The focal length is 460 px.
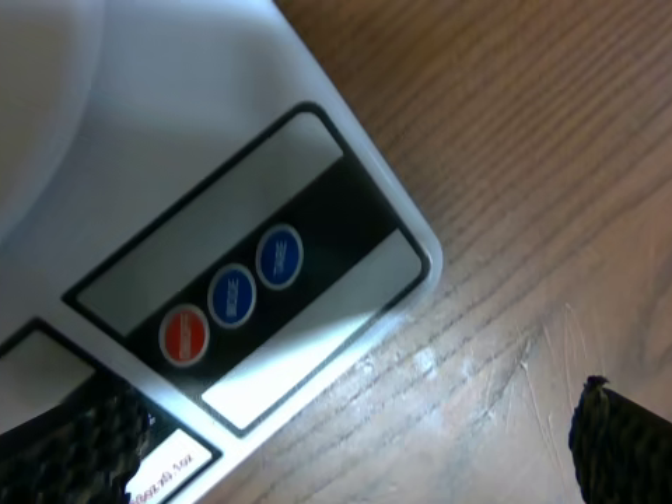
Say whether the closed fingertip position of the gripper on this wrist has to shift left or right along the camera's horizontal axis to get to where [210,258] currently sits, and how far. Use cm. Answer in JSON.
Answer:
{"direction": "left", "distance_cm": 3.3}

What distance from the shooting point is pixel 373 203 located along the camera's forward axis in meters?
0.11

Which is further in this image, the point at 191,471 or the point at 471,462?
the point at 471,462

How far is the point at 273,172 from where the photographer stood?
0.10 meters

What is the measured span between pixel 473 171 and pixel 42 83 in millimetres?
107

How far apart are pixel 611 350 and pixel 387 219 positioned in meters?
0.11

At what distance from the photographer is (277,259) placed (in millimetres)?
108

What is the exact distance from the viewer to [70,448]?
0.08 meters

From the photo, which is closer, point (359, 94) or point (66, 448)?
point (66, 448)

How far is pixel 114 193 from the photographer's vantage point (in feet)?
0.31

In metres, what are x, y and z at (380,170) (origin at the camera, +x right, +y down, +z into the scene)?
(0.011, -0.020, 0.110)

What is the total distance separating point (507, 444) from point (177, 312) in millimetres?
124

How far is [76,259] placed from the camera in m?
0.10

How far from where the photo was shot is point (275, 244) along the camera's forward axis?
107 mm

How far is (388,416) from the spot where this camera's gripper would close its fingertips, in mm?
55

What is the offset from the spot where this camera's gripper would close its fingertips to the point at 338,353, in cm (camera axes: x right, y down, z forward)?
(-0.4, -0.7, 2.5)

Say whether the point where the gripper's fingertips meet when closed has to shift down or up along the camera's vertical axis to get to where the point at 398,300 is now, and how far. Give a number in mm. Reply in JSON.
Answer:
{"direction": "up", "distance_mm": 21}

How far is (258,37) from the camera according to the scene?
95 mm

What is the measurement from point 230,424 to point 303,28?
10.3 centimetres

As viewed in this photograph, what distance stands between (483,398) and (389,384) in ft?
0.12

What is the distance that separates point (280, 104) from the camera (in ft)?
0.33

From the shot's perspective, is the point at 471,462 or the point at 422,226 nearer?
the point at 422,226

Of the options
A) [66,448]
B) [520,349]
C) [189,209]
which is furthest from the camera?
[520,349]

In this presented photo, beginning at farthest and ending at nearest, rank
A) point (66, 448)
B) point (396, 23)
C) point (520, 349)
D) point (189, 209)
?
point (520, 349) > point (396, 23) > point (189, 209) > point (66, 448)

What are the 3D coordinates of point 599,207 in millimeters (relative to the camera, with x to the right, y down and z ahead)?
(90, -15, 148)

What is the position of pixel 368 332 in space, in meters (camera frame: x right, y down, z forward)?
(0.009, 0.021, 0.121)

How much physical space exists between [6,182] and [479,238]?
118 mm
